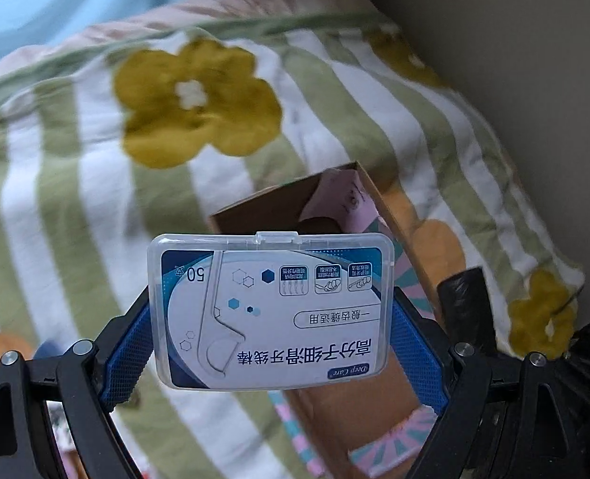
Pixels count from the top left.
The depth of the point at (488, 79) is 474 mm.
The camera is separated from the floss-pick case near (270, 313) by 94 mm.
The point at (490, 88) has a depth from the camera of 482 mm.
